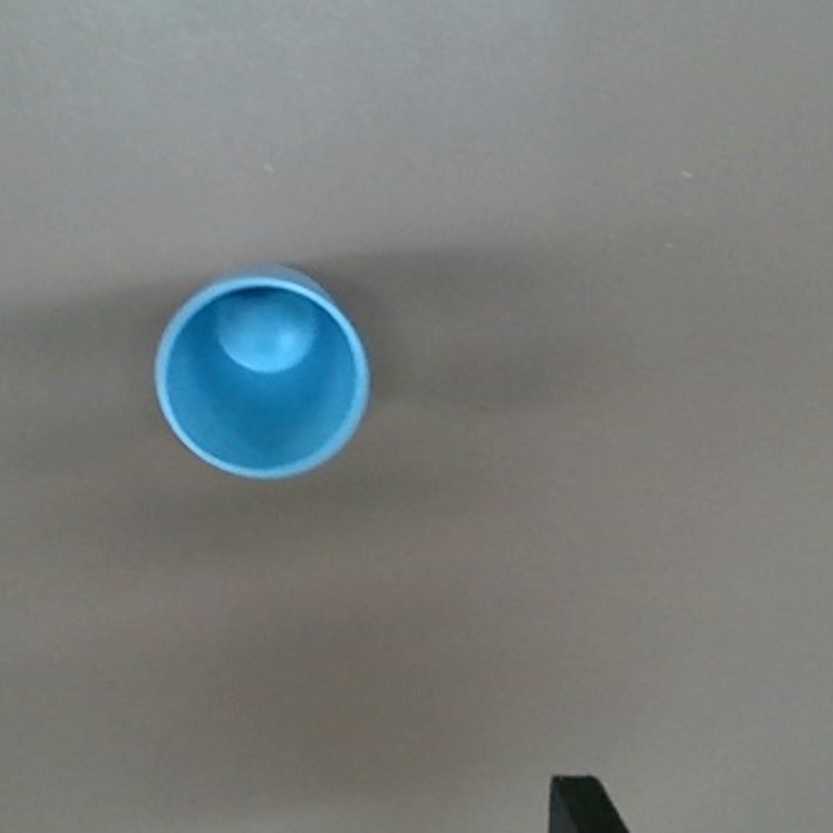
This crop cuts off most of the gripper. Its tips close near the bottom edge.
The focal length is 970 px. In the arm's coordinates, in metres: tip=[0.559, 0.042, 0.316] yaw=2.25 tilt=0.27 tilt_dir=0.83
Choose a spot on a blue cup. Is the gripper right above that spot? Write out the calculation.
Blue cup: pixel (262, 371)
Going straight down, the gripper lands at: (277, 338)
Offset right in the picture ≈ -0.008 m
Offset up in the picture ≈ -0.016 m
Picture right, in the arm's axes = (cos(yaw), sin(yaw)) = (cos(2.25), sin(2.25)) = (-0.628, 0.778)
Picture up, in the arm's axes = (-sin(yaw), cos(yaw)) = (-0.778, -0.628)
Move = offset right × picture right + offset up × picture up = -0.008 × (-0.628, 0.778) + (-0.016) × (-0.778, -0.628) = (0.017, 0.004) m
Goal = tip + move = (0.559, 0.042) + (0.017, 0.004) = (0.576, 0.046) m
Distance to move = √(0.017² + 0.004²) = 0.017 m
Lined up (within 0.02 m)? 0.017 < 0.02, so yes
